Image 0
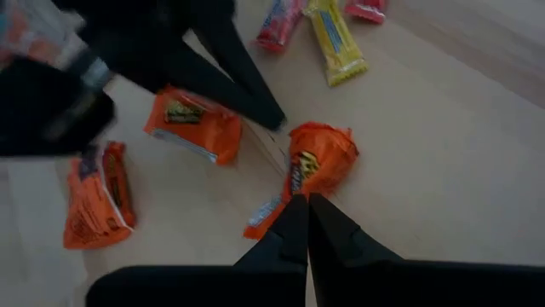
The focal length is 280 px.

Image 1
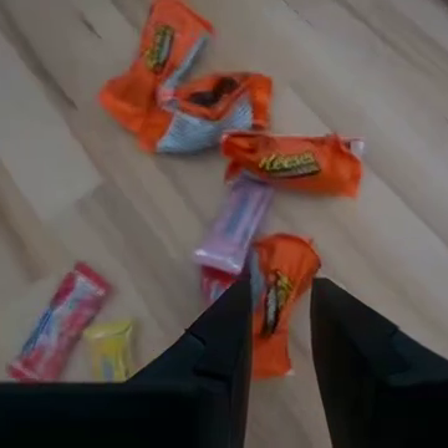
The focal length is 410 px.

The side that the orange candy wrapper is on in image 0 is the left.
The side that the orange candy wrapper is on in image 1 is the right.
